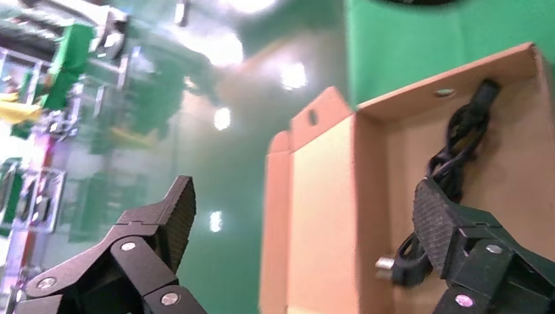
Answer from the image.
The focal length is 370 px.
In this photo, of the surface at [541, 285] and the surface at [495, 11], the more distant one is the surface at [495, 11].
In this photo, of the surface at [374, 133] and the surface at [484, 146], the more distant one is the surface at [374, 133].
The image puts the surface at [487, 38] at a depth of 34.1 centimetres.
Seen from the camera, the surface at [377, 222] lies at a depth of 35.7 centimetres.
